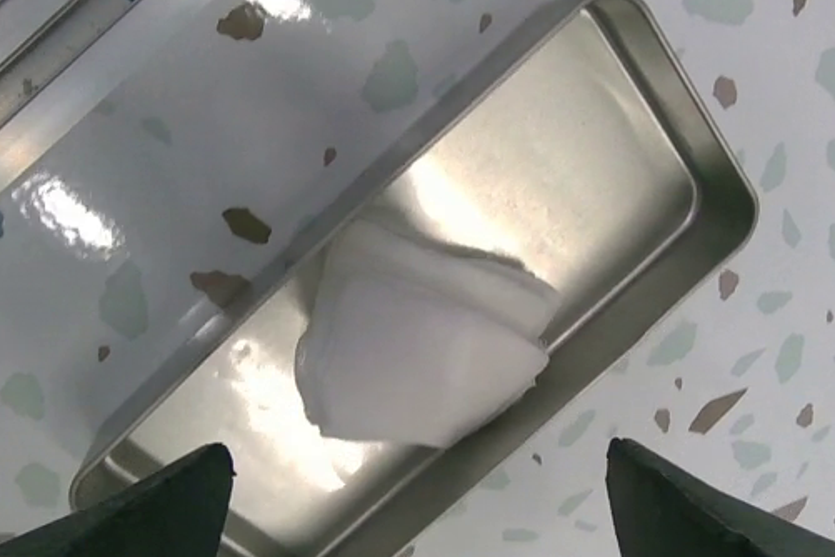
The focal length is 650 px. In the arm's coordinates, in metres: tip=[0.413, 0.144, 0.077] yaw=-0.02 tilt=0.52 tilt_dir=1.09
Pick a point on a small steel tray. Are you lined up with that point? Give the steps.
Small steel tray: at (572, 159)
Going straight down, the gripper lands at: (387, 371)
Gap right in the picture ≈ 0.061 m
Gap up in the picture ≈ 0.057 m
Picture right, in the arm's axes = (cos(yaw), sin(yaw)) = (cos(-0.02), sin(-0.02)) = (1.000, -0.020)
Picture up, in the arm's axes = (-sin(yaw), cos(yaw)) = (0.020, 1.000)
Move = gap right × picture right + gap up × picture up = 0.061 × (1.000, -0.020) + 0.057 × (0.020, 1.000) = (0.062, 0.056) m
New position = tip + move = (0.413, 0.144) + (0.062, 0.056) = (0.475, 0.200) m
Length of the move = √(0.062² + 0.056²) = 0.084 m
Lined up (within 0.02 m)? 0.084 ≥ 0.02, so no
